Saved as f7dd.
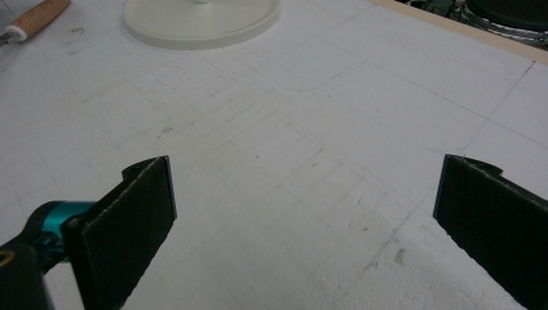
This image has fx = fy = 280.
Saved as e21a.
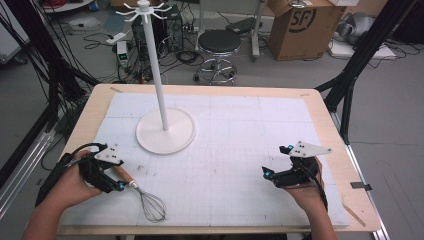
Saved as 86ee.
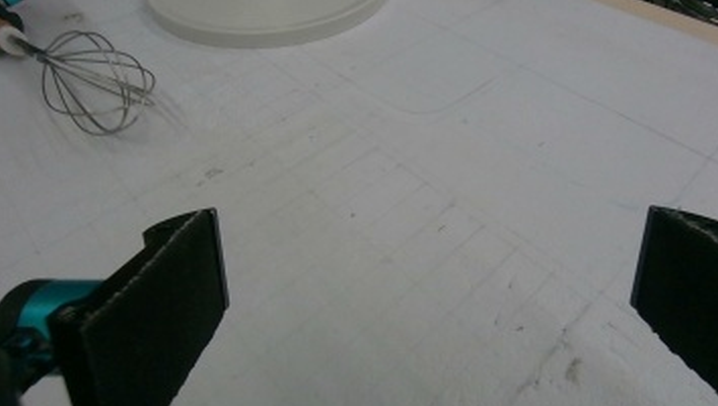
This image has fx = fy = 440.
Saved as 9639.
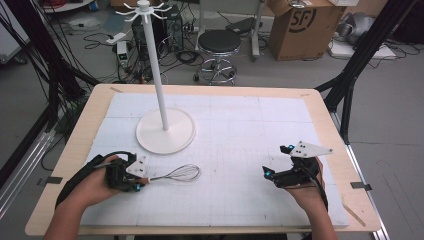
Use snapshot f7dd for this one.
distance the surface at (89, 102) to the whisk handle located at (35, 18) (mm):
182
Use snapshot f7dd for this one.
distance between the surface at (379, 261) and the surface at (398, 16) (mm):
333
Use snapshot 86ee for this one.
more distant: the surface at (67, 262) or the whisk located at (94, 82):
whisk located at (94, 82)
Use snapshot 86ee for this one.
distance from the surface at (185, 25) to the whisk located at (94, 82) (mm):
76
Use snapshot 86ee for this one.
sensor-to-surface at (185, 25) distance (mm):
333
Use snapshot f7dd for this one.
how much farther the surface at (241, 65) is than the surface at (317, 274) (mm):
136
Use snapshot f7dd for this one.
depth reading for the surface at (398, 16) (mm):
367
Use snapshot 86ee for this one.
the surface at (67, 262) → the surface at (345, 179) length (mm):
137
